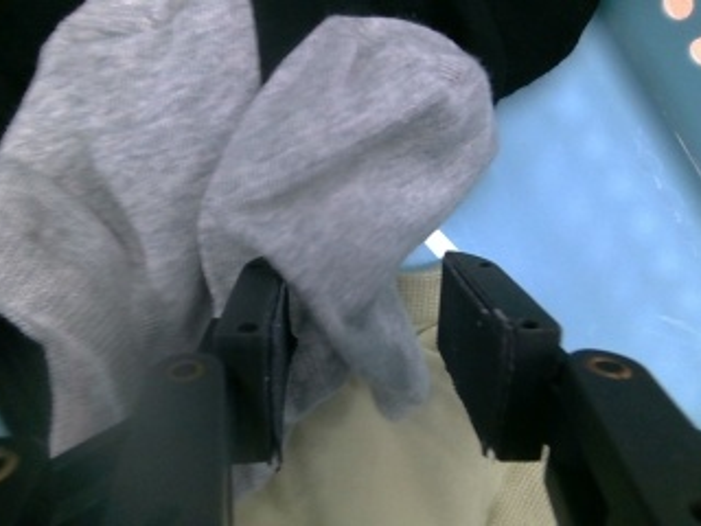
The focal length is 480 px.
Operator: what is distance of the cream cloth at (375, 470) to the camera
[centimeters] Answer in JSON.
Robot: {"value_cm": 14.4}
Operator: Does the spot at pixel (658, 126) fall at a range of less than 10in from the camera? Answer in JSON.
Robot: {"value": true}
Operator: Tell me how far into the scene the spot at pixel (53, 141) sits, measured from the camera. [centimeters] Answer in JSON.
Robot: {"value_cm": 8.5}
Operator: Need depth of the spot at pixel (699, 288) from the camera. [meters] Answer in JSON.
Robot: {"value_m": 0.165}
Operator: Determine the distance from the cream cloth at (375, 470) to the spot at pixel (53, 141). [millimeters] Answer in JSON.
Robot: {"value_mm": 121}
